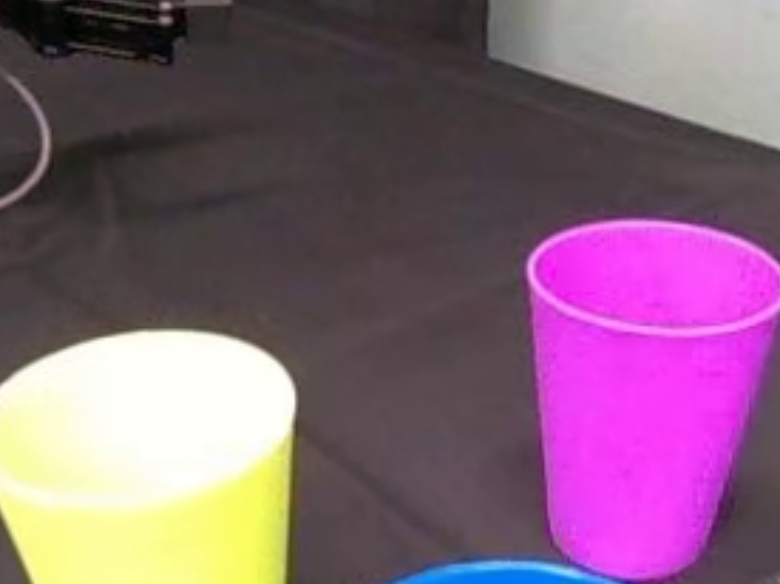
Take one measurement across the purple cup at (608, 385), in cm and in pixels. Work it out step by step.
True span ≈ 5.3 cm
Opposite edges: (535, 362), (743, 428)
Span in pixels = sqrt((743 - 535)^2 + (428 - 362)^2) = 218 px
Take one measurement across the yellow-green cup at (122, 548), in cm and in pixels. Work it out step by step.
True span ≈ 5.2 cm
Opposite edges: (15, 548), (285, 548)
Span in pixels = 285 - 15 = 270 px
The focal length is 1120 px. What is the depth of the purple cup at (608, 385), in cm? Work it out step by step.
Depth = focal length * true span / span in pixels = 1120 * 5.3 / 218 = 27.2 cm
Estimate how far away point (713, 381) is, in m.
0.255
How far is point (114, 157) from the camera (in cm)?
57.7
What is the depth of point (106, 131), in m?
0.612
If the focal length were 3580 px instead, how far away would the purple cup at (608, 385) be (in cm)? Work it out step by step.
Depth = focal length * true span / span in pixels = 3580 * 5.3 / 218 = 87.0 cm
